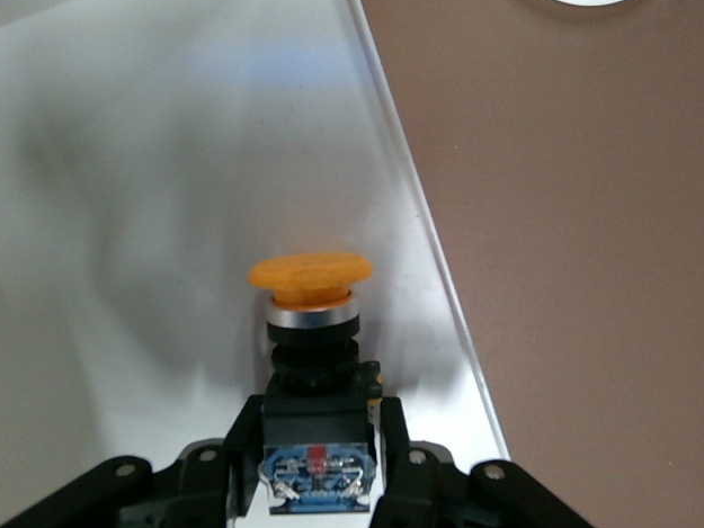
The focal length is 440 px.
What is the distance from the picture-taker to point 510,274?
369 mm

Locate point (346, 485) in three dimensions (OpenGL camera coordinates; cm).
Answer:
(-0.2, -6.8, -13.3)

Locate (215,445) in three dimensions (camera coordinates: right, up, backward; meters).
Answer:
(-0.038, -0.051, -0.123)

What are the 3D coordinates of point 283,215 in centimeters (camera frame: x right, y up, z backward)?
(-2.5, 1.8, -16.0)

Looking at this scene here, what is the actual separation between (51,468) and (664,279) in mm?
436

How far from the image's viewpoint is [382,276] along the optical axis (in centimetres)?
16.2

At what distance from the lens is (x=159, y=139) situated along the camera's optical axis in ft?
0.516

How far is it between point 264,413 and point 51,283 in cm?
10.0

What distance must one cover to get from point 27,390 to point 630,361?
0.423m

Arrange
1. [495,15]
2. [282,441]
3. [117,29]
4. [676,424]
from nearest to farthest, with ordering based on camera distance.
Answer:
1. [282,441]
2. [117,29]
3. [495,15]
4. [676,424]

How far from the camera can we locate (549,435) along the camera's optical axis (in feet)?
1.255

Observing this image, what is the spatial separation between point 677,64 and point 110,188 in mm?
420

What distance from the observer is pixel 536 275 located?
1.209 ft

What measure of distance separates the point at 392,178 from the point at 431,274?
3.8cm

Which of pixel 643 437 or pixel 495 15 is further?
pixel 643 437

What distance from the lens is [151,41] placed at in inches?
6.02

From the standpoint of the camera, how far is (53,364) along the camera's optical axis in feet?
0.553

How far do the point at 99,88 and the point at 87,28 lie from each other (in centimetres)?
2.0

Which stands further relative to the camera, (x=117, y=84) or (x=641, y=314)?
(x=641, y=314)

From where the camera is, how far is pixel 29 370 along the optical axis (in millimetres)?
169

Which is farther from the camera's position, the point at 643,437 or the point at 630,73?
the point at 643,437

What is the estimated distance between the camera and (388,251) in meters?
0.161

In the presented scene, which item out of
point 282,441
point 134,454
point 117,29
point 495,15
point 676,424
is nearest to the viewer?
point 282,441
